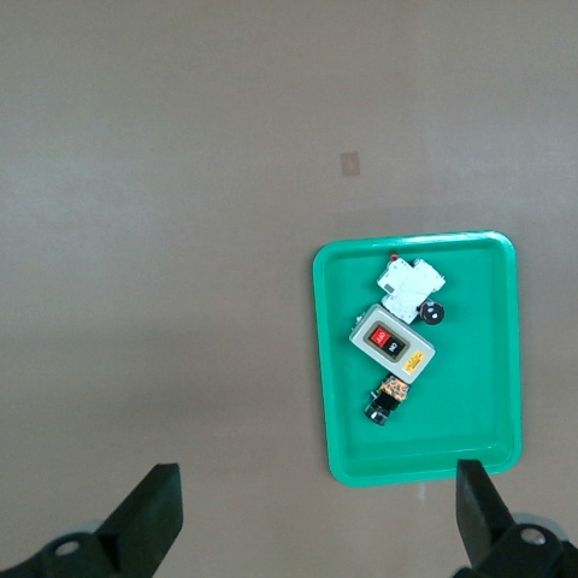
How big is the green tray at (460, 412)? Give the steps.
Real size ≈ 33.2 cm
Edge pixels: (412, 236), (430, 479)
Size in the image = sqrt((430 - 412)^2 + (479 - 236)^2) = 244 px
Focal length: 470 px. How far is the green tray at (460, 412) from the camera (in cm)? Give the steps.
Distance from the camera = focal length * real size / size in the image = 470 * 33.2 / 244 = 64.0 cm
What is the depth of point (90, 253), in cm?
60.9
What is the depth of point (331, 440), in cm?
62.1
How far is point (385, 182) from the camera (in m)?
0.613
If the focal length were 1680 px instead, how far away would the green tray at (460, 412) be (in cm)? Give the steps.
Distance from the camera = focal length * real size / size in the image = 1680 * 33.2 / 244 = 228.6 cm
